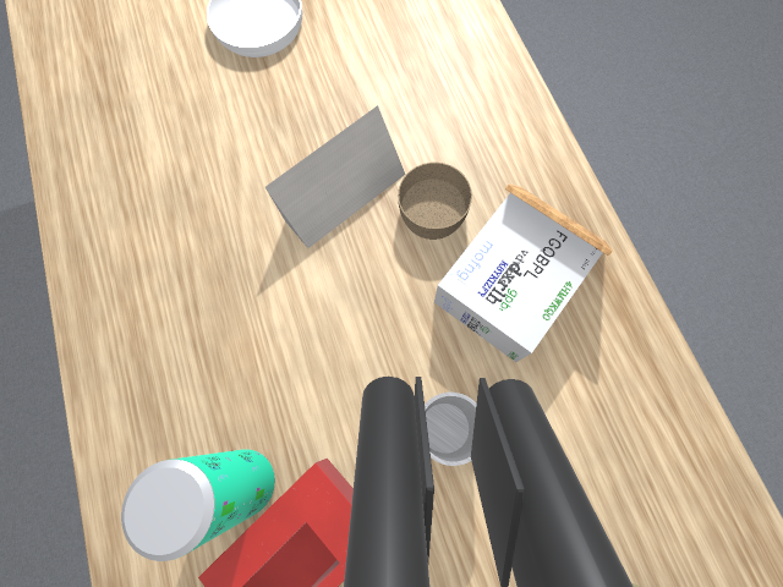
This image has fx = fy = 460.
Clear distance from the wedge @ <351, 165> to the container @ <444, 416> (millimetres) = 184
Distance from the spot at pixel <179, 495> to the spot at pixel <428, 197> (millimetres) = 318
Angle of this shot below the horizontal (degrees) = 74
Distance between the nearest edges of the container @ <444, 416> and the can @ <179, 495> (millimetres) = 122
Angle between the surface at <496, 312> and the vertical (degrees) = 90
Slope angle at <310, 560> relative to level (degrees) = 0
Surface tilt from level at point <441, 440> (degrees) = 0
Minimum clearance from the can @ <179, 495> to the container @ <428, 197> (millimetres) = 235
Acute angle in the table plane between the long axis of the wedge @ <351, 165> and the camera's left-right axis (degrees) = 40
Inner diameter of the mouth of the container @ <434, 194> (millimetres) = 65
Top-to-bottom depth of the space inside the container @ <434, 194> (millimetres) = 25
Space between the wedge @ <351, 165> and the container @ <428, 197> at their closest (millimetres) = 18
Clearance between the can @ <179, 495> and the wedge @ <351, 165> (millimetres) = 187
